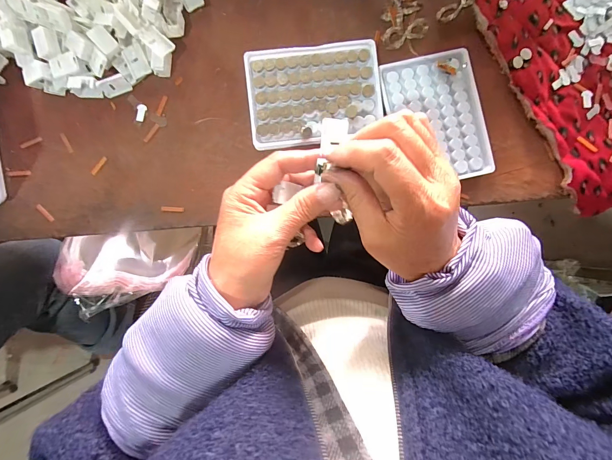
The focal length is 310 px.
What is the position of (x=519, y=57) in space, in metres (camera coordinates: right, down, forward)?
(0.219, -0.176, 0.313)

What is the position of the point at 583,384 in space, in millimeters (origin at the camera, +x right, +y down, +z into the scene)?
(205, 114, 226)

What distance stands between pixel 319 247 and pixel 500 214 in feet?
2.157

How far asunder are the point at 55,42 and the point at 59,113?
0.066 metres

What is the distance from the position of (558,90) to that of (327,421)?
1.268 feet

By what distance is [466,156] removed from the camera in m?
0.314

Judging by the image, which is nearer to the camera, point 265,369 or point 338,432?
point 338,432

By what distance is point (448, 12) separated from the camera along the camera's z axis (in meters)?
0.313

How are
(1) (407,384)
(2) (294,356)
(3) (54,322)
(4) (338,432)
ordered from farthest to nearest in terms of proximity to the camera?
1. (3) (54,322)
2. (2) (294,356)
3. (1) (407,384)
4. (4) (338,432)

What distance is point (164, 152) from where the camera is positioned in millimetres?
318

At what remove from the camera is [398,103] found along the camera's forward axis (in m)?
0.315

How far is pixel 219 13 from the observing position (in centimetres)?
32.1

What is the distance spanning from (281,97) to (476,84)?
0.654 ft

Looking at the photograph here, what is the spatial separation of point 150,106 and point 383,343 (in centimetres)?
33.1

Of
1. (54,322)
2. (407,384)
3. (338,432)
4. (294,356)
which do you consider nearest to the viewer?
(338,432)

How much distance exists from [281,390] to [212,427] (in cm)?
5.3

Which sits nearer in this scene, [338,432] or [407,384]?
[338,432]

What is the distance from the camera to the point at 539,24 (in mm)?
318

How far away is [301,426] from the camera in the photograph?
20.5 cm

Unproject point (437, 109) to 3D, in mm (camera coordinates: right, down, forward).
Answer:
(136, -124, 314)

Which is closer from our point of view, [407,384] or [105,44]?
[407,384]

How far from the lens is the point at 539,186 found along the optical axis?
31.8 centimetres

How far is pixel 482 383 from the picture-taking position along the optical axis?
0.200 metres
